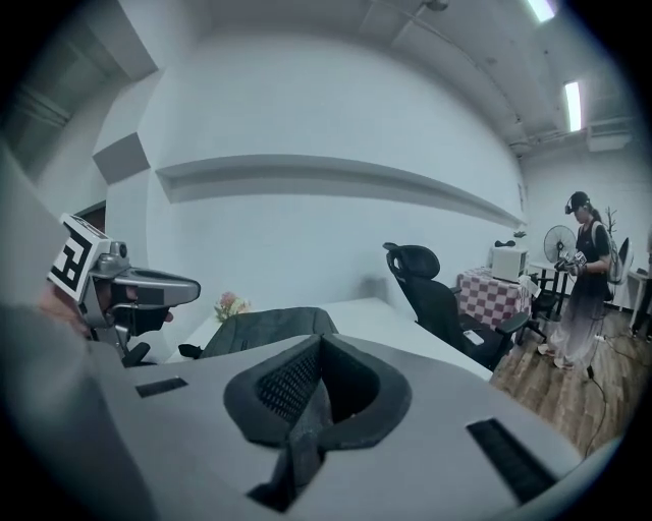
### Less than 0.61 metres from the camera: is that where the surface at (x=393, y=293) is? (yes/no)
No.

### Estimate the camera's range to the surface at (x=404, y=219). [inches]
Somewhere near 39.5 inches.

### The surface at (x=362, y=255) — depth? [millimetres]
941 millimetres or so.

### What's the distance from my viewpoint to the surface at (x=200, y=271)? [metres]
Somewhere near 0.708 metres.

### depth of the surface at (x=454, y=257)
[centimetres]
I'd say 119.6 centimetres.

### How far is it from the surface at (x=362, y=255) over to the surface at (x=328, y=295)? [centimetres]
That's roughly 32.0 centimetres.

